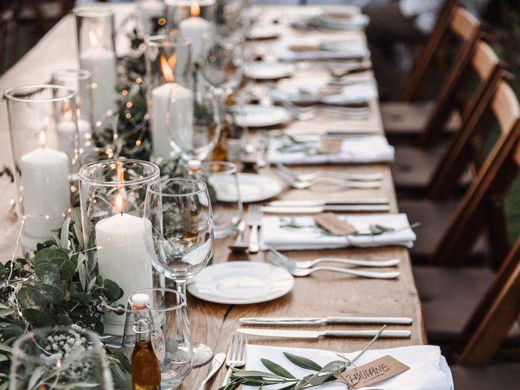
- Find the depth of the silver knife at pixel (324, 334).
- 1.53 m, roughly.
- Please tell me the depth of the stemmed wine glass at pixel (179, 234) as seen from the camera.
- It's 1.42 m away.
- Estimate the distance that separates the stemmed wine glass at pixel (179, 234) and the white pillar candle at pixel (123, 259).
- ~0.09 m
- The silver fork at pixel (333, 260) and the spot at (162, 105): distance?
- Roughly 0.41 m.
- Which one is more in the foreground, the white folded napkin at pixel (325, 240) or the glass cylinder candle holder at pixel (118, 226)?
- The glass cylinder candle holder is nearer the lens.
- Can you tell how far the white pillar candle at pixel (123, 259) is from the camera?
- I'd estimate 1.46 m.
- Roughly how far is the glass cylinder candle holder at pixel (118, 226) from the white folded napkin at pixel (325, 240) in the actual scene?
- About 0.43 m, straight-line.
